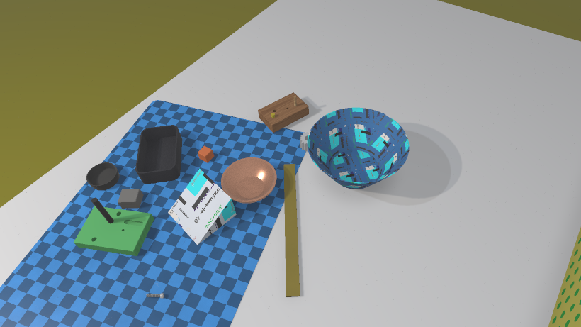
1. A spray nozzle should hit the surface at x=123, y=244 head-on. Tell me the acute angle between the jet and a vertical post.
0°.
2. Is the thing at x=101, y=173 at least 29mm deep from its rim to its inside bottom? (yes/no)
No.
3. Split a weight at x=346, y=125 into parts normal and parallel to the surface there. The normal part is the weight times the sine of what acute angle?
29°.
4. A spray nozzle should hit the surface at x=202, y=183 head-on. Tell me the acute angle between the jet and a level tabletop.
59°.
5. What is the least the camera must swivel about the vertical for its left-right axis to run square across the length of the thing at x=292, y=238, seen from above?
3°.
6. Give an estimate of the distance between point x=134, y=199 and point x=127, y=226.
55mm.
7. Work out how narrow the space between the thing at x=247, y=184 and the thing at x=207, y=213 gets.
5mm.
